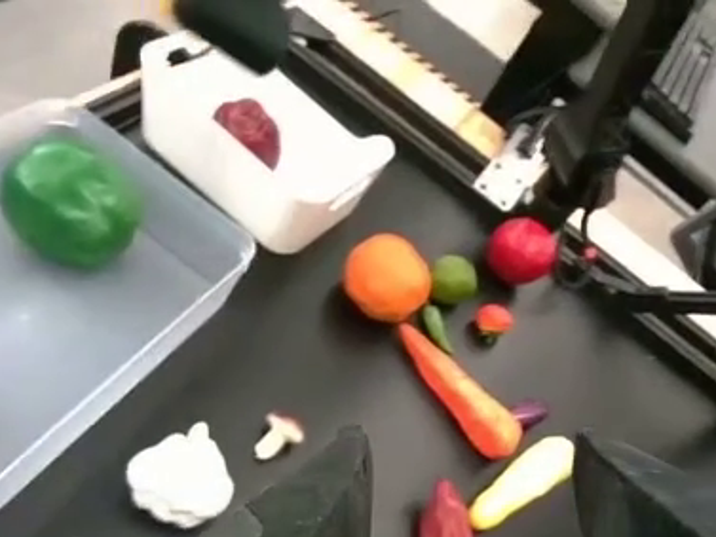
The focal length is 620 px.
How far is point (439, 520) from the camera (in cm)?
45.1
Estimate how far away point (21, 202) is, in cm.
40.0
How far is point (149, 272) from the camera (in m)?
0.48
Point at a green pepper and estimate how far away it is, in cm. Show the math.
Pixel: (69, 198)
Edge pixels: (28, 246), (111, 163)
Apparent span = √((111 - 28)² + (246 - 163)²) = 117 px
Actual span ≈ 8.0 cm
Distance = focal length × actual span / apparent span = 620 × 8.0 / 117 = 42.4 cm
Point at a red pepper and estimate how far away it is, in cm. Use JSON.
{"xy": [445, 532], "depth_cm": 44.6}
